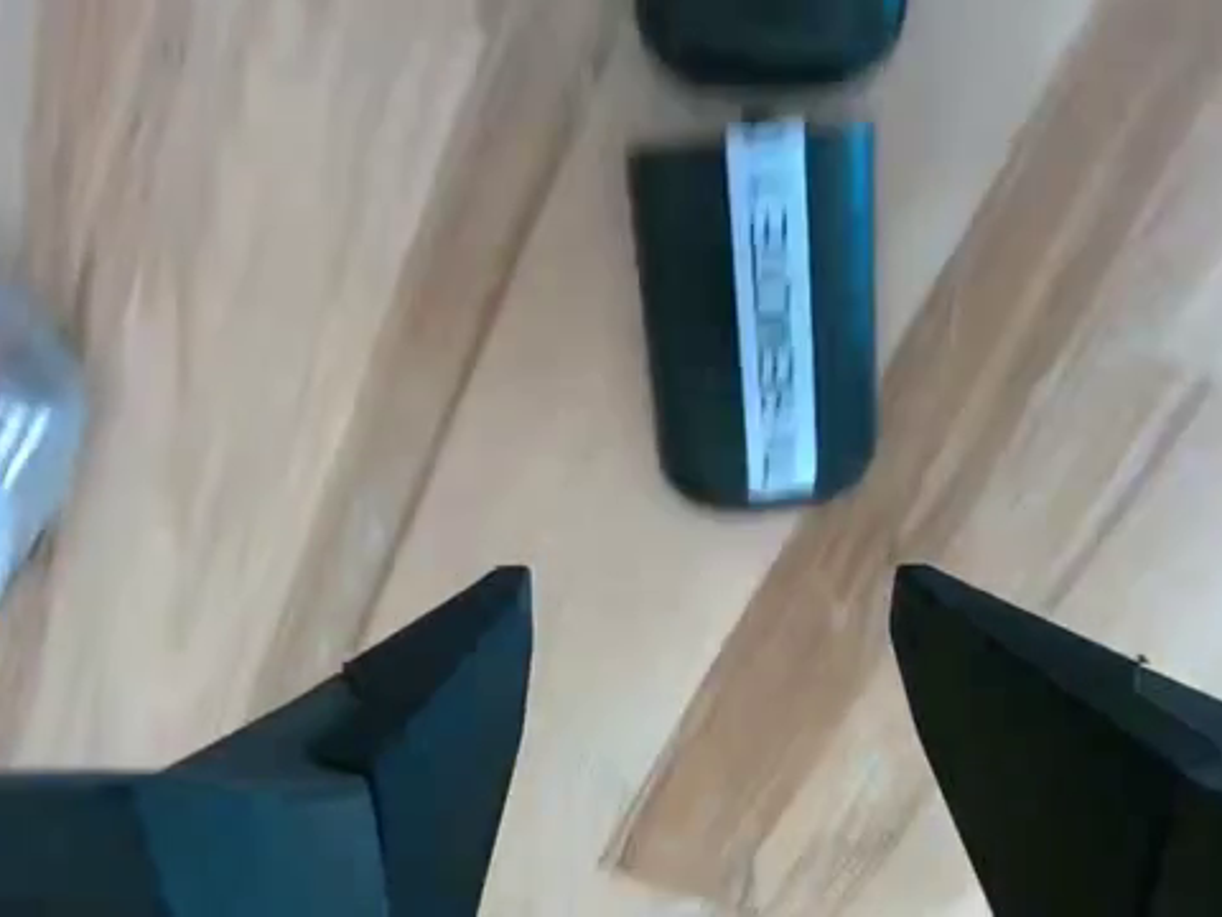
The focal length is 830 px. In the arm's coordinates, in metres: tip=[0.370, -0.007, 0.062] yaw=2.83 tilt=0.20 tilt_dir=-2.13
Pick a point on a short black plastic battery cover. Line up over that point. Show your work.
Short black plastic battery cover: pixel (749, 202)
Where the gripper would land: (683, 517)
Gap right in the picture ≈ 0.007 m
Gap up in the picture ≈ 0.056 m
Picture right, in the arm's axes = (cos(yaw), sin(yaw)) = (cos(2.83), sin(2.83)) = (-0.952, 0.307)
Picture up, in the arm's axes = (-sin(yaw), cos(yaw)) = (-0.307, -0.952)
Move = gap right * picture right + gap up * picture up = 0.007 * (-0.952, 0.307) + 0.056 * (-0.307, -0.952) = (-0.024, -0.051) m
Target = tip + move = (0.370, -0.007) + (-0.024, -0.051) = (0.346, -0.058) m
Distance to move = sqrt((-0.024)^2 + (-0.051)^2) = 0.056 m
Already lined up (within 0.02 m)? 0.056 >= 0.02, so no
